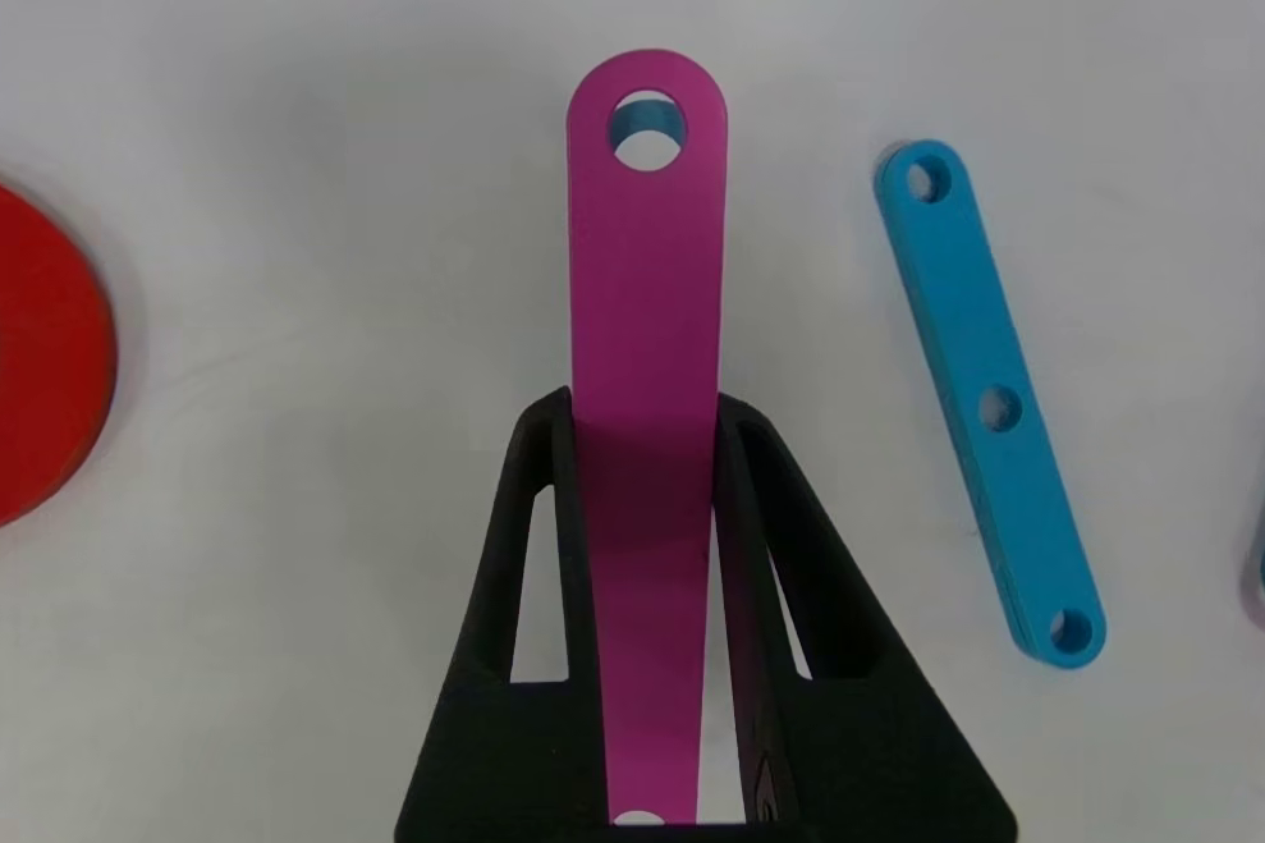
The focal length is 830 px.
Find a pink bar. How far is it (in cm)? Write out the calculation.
Position in the image: (647, 321)
Opposite edges: (574, 436), (714, 436)
Size in the image = 714 − 574 = 140 px
Real size ≈ 1.9 cm
Distance from the camera = focal length × real size ÷ size in the image = 830 × 1.9 ÷ 140 = 11.3 cm
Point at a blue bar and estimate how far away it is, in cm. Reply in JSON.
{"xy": [989, 409], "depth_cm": 17.8}
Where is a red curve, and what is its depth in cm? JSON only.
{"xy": [53, 362], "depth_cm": 15.0}
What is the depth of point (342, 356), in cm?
16.1
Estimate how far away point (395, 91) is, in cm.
16.4
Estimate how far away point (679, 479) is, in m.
0.116
